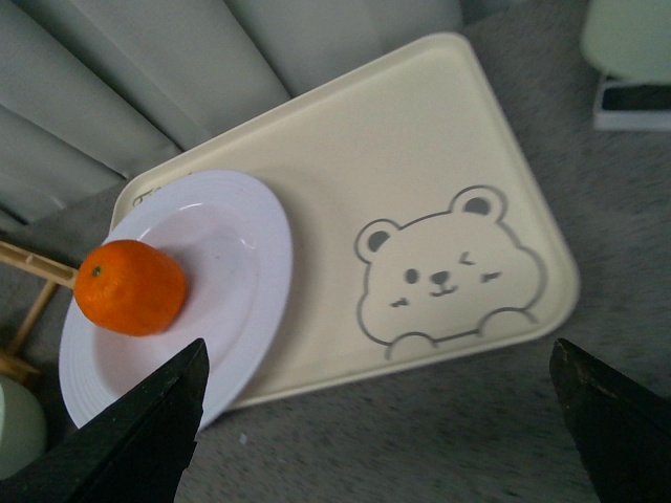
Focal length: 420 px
The point at (143, 359) farther than the point at (96, 429) by, in inches?
10.7 in

The point at (278, 257) farther than the point at (396, 483) by, in inches?
2.7 in

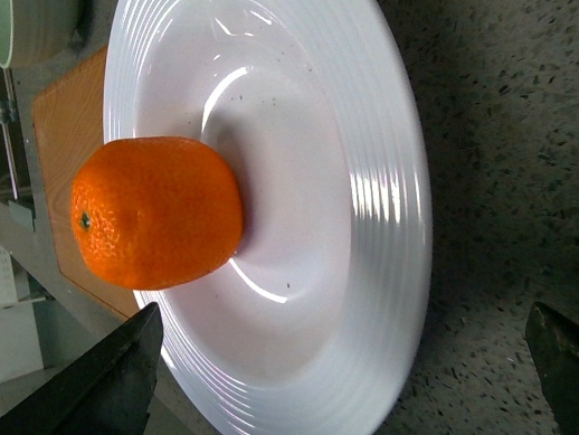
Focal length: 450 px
The point at (48, 182) farther than the point at (390, 13) by, in inches?
13.6 in

The point at (117, 214) farther than the point at (417, 83) by, in inches?
1.3 in

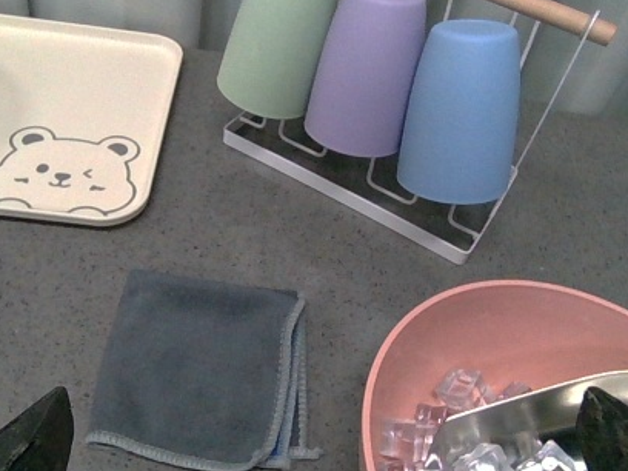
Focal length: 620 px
The point at (105, 254) farther than the point at (487, 439) by, in inches?
4.1 in

